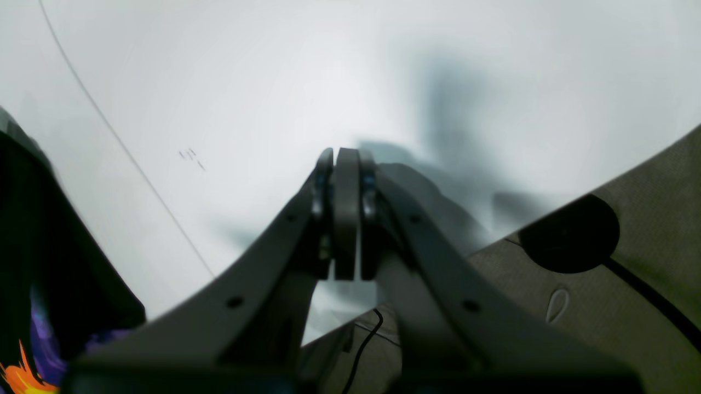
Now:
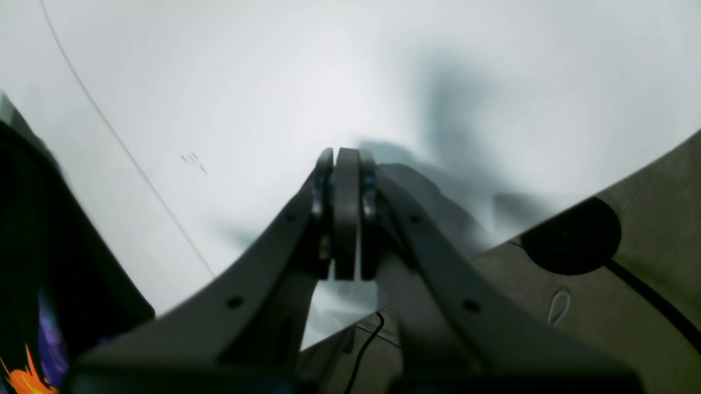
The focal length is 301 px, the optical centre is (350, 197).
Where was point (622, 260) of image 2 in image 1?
[620, 258]
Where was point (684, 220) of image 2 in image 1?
[682, 218]
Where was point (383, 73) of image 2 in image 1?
[381, 64]
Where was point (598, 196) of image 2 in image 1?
[595, 193]
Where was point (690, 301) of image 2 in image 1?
[689, 299]
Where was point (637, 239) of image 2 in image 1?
[636, 237]
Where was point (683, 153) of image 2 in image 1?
[681, 151]
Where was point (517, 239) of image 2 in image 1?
[515, 237]
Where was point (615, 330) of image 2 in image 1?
[613, 328]
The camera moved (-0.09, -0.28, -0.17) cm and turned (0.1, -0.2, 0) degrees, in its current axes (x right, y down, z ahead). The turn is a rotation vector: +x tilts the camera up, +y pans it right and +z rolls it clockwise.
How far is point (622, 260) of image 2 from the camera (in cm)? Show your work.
Match in image 1: (620, 258)
Lens distortion: small
With the camera's turn undone = (620, 258) rotated by (-0.1, 0.2, 0) degrees = (622, 259)
Parallax in y = 259 − 260 = -1 px, too small to triangulate
Estimated depth ≈ 74.3 cm
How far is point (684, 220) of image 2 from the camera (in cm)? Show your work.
Match in image 1: (682, 218)
Lens distortion: too large to triangulate
Estimated depth ≈ 69.3 cm
